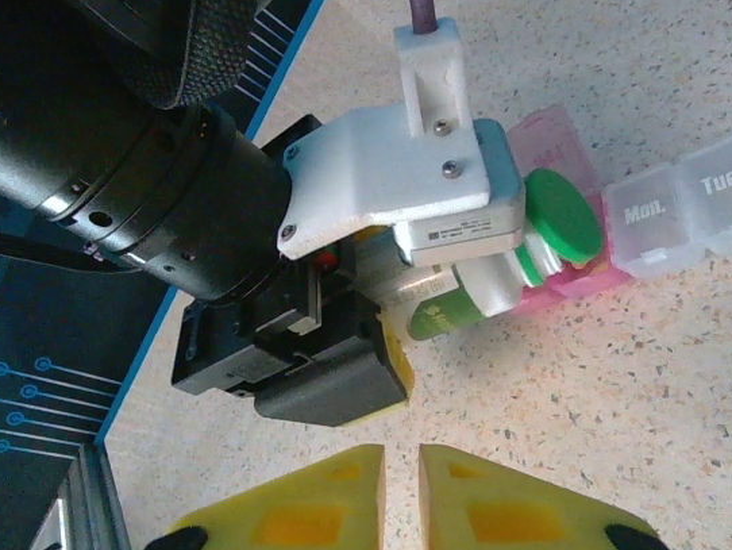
The picture puts the surface at <517, 30> at a depth of thirty-four centimetres.
Looking through the camera, the surface at <570, 229> is about eighteen centimetres away.
From the surface at <684, 368> to the surface at <570, 229> it is six centimetres.
The estimated depth of the surface at <372, 89> from the camera is forty-seven centimetres.
The real-world distance between the surface at <461, 470> and the surface at <372, 89> is approximately forty-three centimetres.
